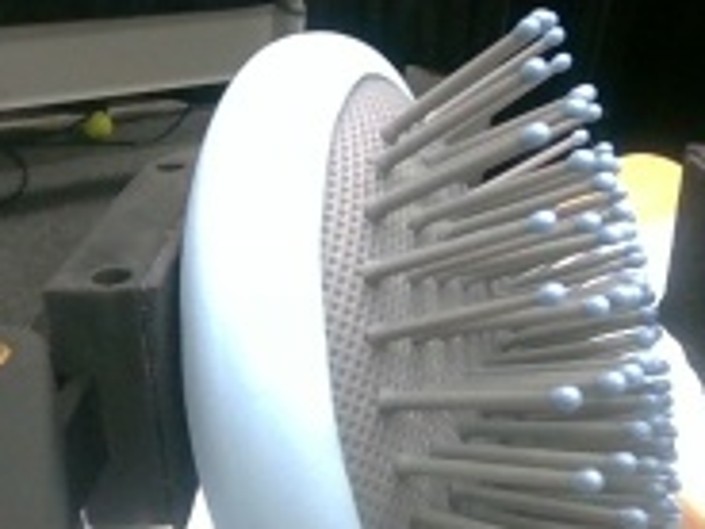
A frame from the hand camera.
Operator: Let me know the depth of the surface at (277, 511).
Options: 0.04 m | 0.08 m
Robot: 0.08 m
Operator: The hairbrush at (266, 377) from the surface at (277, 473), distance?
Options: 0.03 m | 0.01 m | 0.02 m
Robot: 0.01 m
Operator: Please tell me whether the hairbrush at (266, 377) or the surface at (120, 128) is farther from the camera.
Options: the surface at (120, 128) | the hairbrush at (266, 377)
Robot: the surface at (120, 128)
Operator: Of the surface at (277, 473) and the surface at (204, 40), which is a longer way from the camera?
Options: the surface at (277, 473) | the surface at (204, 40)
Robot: the surface at (204, 40)
